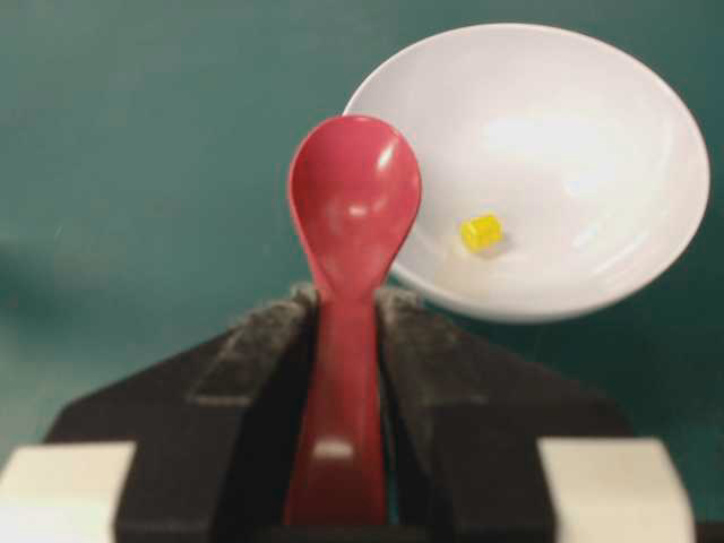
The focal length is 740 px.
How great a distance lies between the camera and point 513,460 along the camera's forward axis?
78 mm

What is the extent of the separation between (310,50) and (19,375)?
0.787 feet

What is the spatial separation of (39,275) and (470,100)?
225 millimetres

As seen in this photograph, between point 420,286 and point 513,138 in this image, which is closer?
point 420,286

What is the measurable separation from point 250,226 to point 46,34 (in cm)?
19.9

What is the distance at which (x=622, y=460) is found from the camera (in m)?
0.077

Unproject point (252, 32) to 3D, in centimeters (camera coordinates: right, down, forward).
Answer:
(-6.3, -15.0, 44.2)

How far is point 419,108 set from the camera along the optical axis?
1.123 ft

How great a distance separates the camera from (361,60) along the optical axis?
427 mm

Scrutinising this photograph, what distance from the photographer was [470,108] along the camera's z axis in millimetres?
354

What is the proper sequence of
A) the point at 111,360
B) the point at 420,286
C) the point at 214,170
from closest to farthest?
the point at 420,286, the point at 111,360, the point at 214,170

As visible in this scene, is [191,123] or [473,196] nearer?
[473,196]

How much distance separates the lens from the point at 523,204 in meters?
0.352

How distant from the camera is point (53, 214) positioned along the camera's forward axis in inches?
14.81

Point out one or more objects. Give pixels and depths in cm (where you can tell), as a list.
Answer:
- spoon (353, 204)
- bowl (588, 102): 34.1 cm

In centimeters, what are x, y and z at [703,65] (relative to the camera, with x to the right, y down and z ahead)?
(19.5, -12.2, 41.4)

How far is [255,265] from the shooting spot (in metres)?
0.357

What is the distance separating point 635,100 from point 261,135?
19.0cm
